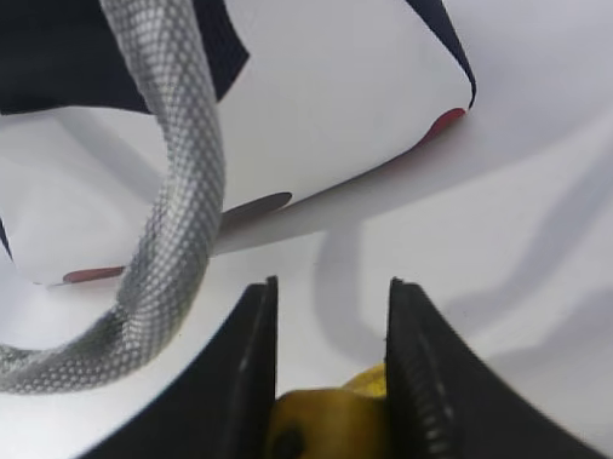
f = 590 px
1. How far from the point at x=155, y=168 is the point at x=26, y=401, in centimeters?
approximately 12.5 cm
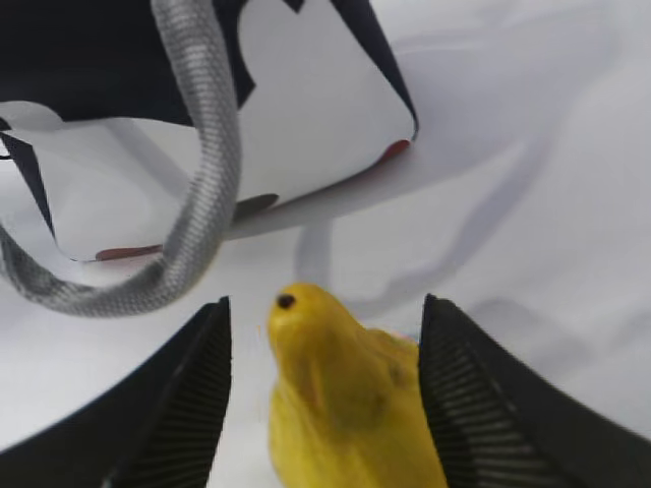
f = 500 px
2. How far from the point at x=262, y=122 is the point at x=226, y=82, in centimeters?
approximately 7.6 cm
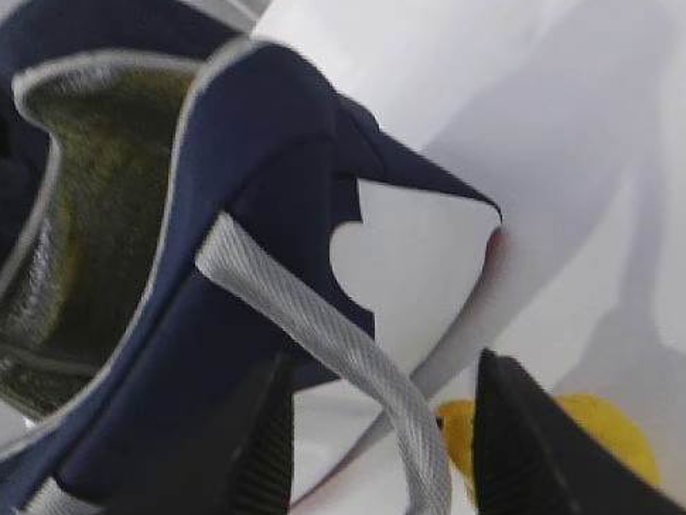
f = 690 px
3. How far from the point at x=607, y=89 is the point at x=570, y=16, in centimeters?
approximately 7.3 cm
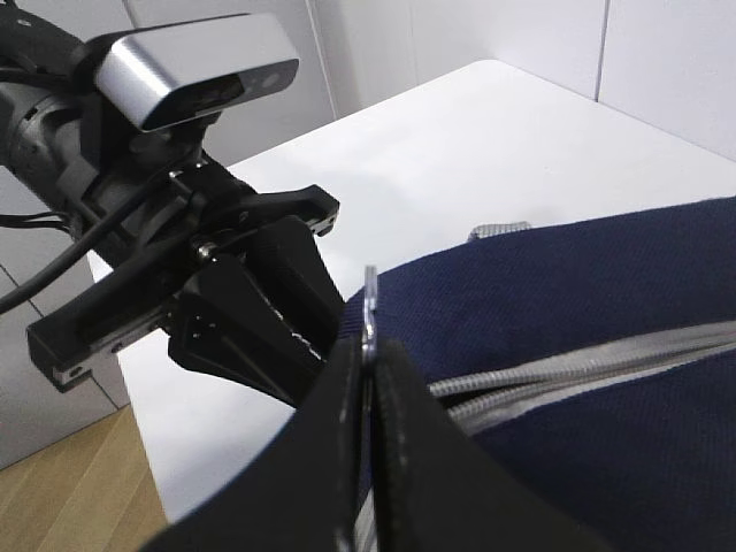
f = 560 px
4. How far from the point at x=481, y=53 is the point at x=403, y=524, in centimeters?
approximately 90.0 cm
